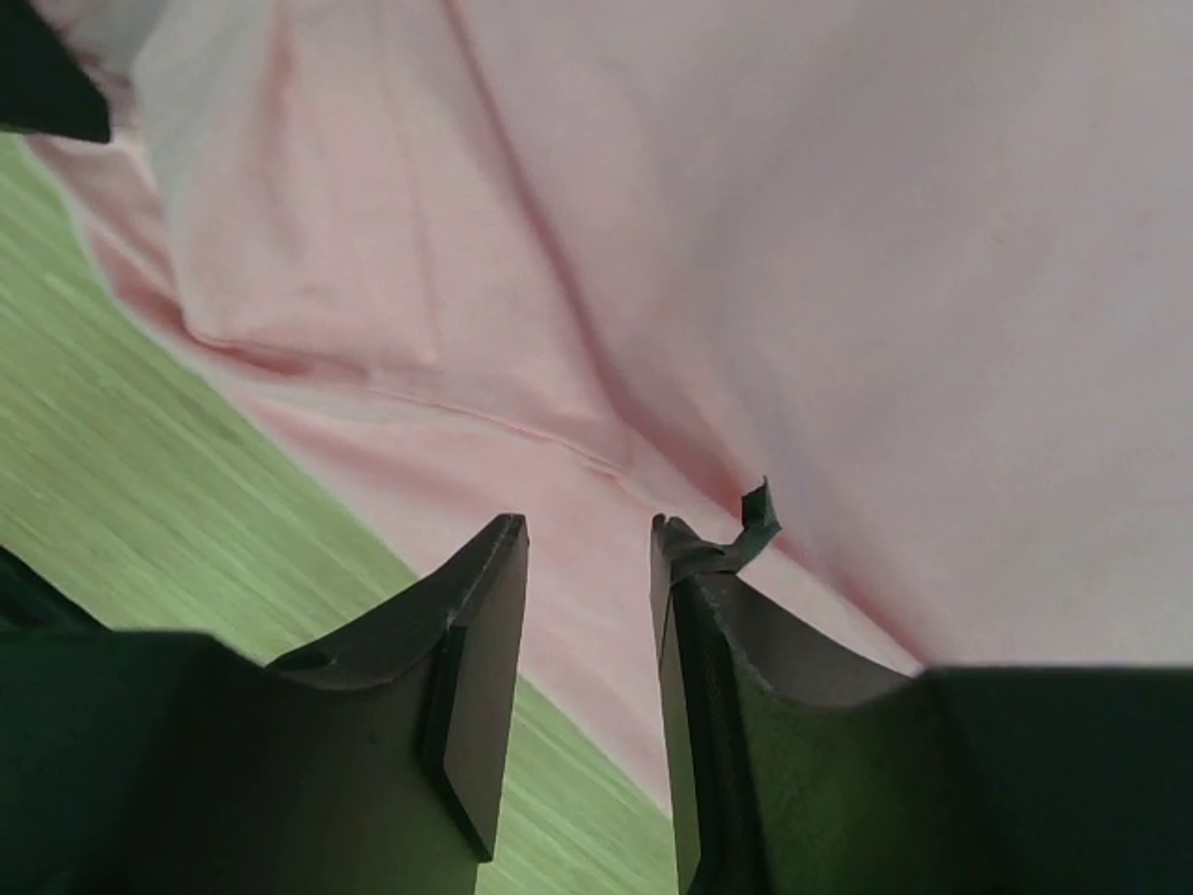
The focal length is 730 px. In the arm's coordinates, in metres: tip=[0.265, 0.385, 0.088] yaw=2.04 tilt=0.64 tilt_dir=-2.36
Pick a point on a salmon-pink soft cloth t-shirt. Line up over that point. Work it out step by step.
Salmon-pink soft cloth t-shirt: pixel (582, 265)
Spot straight below the gripper: (643, 446)
Gap right in the image ≈ -0.018 m
Gap up in the image ≈ 0.052 m
Image right, in the arm's axes = (cos(yaw), sin(yaw)) = (cos(2.04), sin(2.04)) = (-0.452, 0.892)
Image up, in the arm's axes = (-sin(yaw), cos(yaw)) = (-0.892, -0.452)
Move = gap right * image right + gap up * image up = -0.018 * (-0.452, 0.892) + 0.052 * (-0.892, -0.452) = (-0.038, -0.040) m
Target = tip + move = (0.265, 0.385) + (-0.038, -0.040) = (0.227, 0.345) m
Length of the move = sqrt((-0.038)^2 + (-0.040)^2) = 0.055 m
Already lined up (within 0.02 m)? 0.055 >= 0.02, so no
